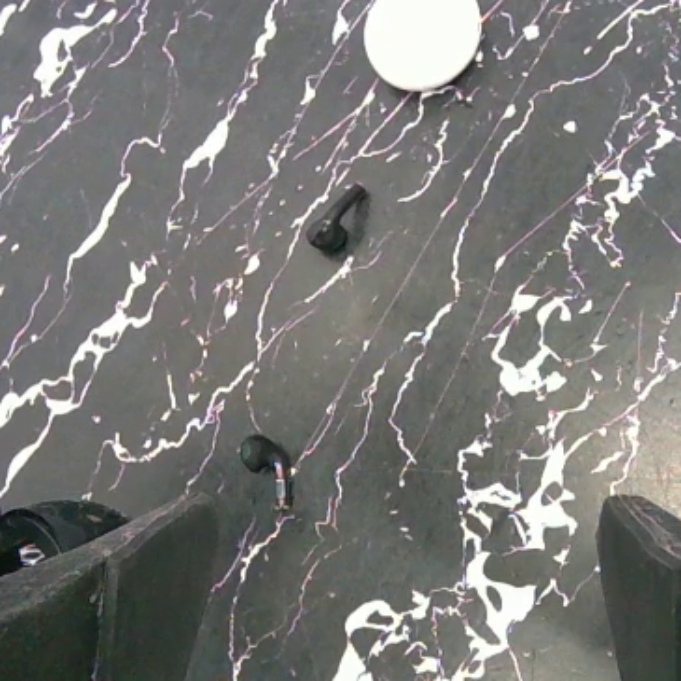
Operator: If every pixel's x is replaced by the image width minus x, which side of the white round puck does the black earbud seen at [264, 456] land on, right or left?
Robot: Right
Operator: If this photo were flipped vertically, top to bottom, would the white round puck be on the right or left side of the black earbud seen at [264, 456]?
Robot: Right
